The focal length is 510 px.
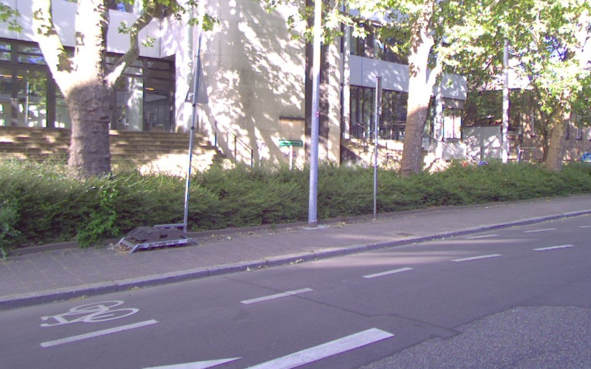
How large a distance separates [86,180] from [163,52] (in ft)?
47.8

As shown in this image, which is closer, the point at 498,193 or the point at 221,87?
the point at 498,193

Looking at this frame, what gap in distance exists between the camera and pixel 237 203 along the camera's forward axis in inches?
397

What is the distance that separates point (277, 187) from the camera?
10.9m

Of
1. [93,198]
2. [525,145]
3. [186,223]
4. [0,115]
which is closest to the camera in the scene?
[93,198]

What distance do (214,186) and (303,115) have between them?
1106cm

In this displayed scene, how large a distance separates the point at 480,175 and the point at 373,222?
21.5ft

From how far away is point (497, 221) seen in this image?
12024 mm

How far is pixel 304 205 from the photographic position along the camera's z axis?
10.8m

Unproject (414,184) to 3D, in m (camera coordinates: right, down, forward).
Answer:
(3.13, -0.01, 13.37)

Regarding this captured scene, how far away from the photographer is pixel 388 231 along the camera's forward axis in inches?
407

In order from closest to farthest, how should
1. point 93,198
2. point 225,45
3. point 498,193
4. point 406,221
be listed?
1. point 93,198
2. point 406,221
3. point 498,193
4. point 225,45

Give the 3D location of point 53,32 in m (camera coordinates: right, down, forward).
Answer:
(-4.17, -2.53, 8.71)

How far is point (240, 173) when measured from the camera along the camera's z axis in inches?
441

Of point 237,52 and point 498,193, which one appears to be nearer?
point 498,193

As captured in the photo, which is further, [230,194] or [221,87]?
[221,87]

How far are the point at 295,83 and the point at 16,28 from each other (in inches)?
449

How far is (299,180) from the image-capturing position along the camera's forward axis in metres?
11.7

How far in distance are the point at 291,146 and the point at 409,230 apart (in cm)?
1067

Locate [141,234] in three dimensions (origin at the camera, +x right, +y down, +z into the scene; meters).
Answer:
(-2.36, 0.74, 7.91)

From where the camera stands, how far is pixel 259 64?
63.7 ft

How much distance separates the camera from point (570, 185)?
18.9m

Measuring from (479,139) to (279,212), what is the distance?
131 feet
